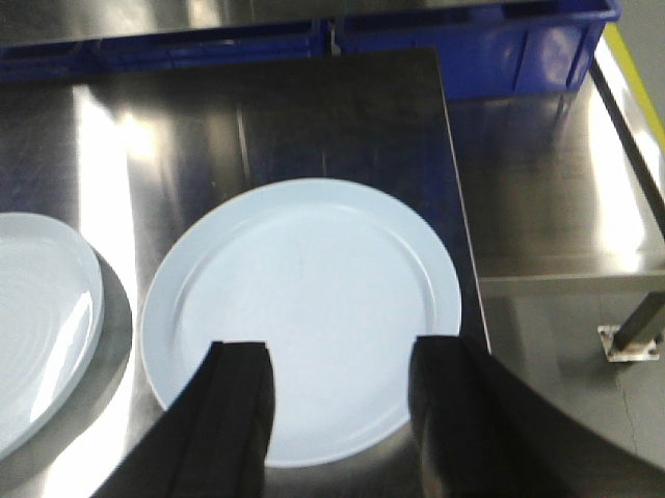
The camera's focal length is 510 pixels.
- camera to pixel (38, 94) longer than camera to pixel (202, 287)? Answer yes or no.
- yes
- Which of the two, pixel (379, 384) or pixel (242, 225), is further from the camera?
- pixel (242, 225)
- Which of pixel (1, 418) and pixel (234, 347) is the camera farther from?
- pixel (1, 418)
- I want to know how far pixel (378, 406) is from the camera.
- 272 mm
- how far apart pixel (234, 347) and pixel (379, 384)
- 191 mm
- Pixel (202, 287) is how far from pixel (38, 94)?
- 285 mm
